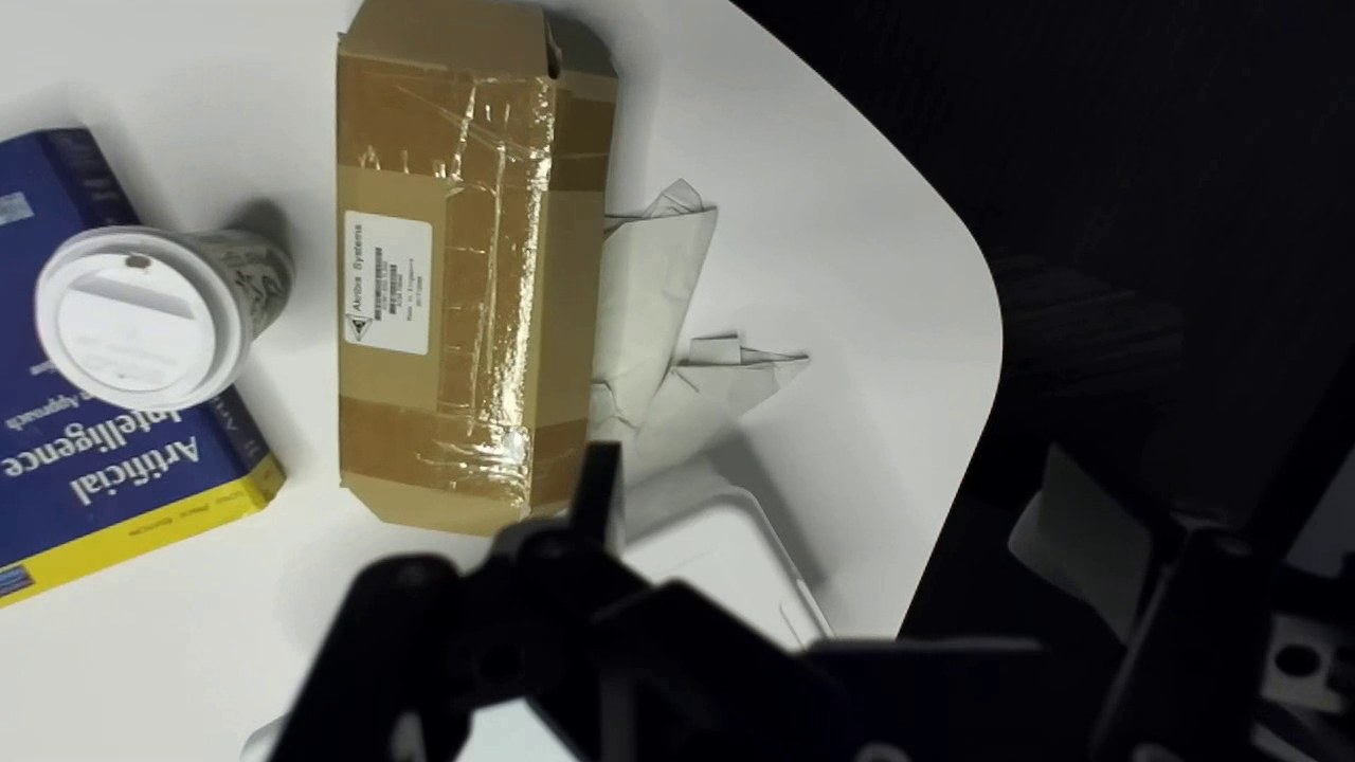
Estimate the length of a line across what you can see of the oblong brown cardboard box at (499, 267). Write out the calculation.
Real span ≈ 14.4 cm
Endpoints: (339, 267), (599, 267)
Span in the image = 599 - 339 = 260 px
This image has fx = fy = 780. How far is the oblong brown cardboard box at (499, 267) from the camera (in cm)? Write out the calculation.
Depth = focal length * real span / span in the image = 780 * 14.4 / 260 = 43.2 cm
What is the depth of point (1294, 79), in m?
1.233
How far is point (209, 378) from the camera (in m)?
0.374
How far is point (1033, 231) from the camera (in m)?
1.295
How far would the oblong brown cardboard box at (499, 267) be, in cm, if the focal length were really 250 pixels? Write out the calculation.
Depth = focal length * real span / span in the image = 250 * 14.4 / 260 = 13.8 cm
